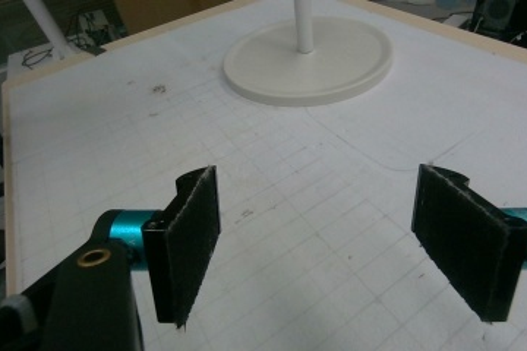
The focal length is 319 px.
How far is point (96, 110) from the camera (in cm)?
37.8
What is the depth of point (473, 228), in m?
0.075
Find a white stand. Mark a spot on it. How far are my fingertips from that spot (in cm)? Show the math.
Where the fingertips would meet: at (309, 193), depth ≈ 11.2 cm
White stand: at (306, 59), depth ≈ 38.0 cm
Ahead = object depth - fingertip depth = 38.0 - 11.2 = 26.8 cm
Right of the fingertips ≈ 1.8 cm
Down from the fingertips ≈ -14.5 cm
Straight-line distance = √(ahead² + right² + down²) = √(26.8² + 1.8² + (-14.5)²) = 30.5 cm
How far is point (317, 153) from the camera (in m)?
0.281
